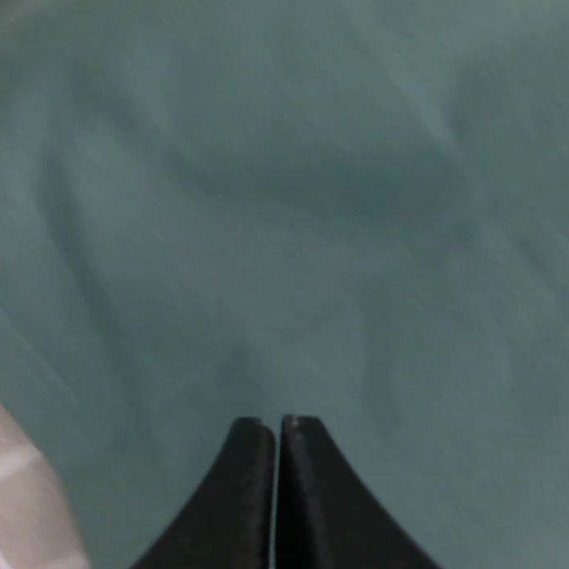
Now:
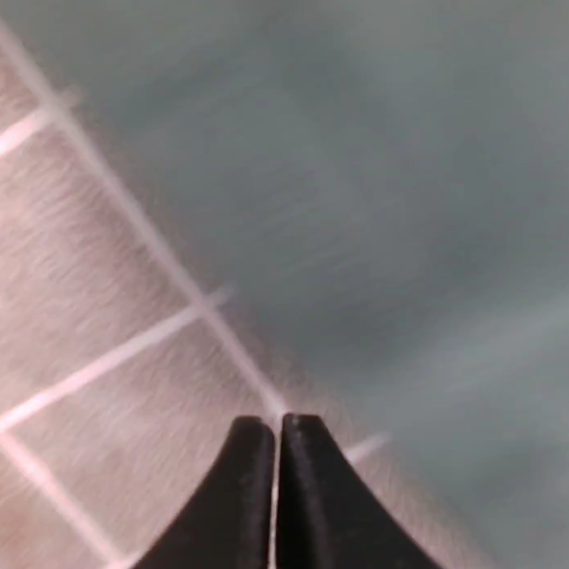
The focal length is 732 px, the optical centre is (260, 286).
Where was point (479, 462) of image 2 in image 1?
[439, 545]
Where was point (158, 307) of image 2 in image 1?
hidden
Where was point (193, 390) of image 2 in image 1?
hidden
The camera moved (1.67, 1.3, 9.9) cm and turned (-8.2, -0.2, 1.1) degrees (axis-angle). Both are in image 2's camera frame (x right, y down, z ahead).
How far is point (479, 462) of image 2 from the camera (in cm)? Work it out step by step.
In image 1: (439, 545)
Lens distortion: small
With the camera's turn undone = (439, 545) rotated by (8.2, 0.2, -1.1) degrees = (439, 429)
Shift in x = 439 - 479 = -40 px
Pixels from centre = 439 - 260 = 179 px
Depth = (focal length · move right - pixels from centre · move ahead) / shift = (732 · 1.67 - 179 · 9.9) / (-40) = (1222.44 - 1772.1) / (-40) = -549.66 / (-40) = 13.7 cm
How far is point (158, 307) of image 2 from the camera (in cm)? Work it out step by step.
In image 1: hidden, so can't triangulate
Depth ≈ 12.3 cm
